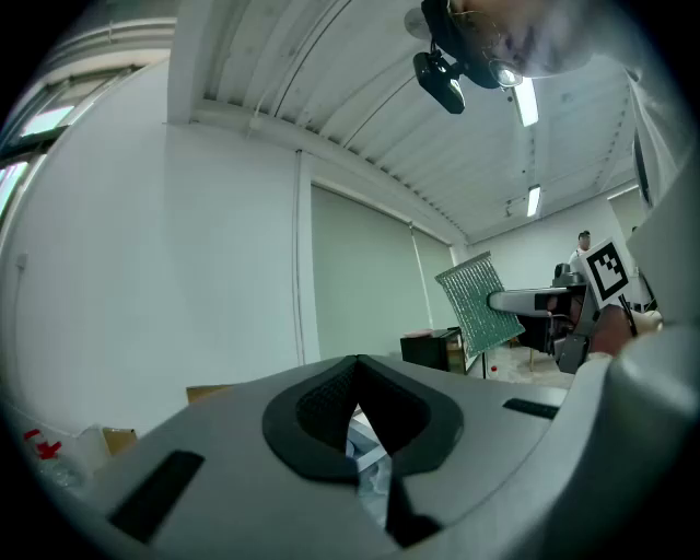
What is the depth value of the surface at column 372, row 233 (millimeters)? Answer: around 1920 millimeters
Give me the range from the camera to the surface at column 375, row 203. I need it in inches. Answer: around 77.7 inches
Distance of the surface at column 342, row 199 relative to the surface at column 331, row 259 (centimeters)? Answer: around 79.6 centimeters
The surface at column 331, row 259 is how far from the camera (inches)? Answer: around 57.3 inches
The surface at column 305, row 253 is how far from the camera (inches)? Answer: around 41.6 inches
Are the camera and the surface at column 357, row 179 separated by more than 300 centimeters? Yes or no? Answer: no
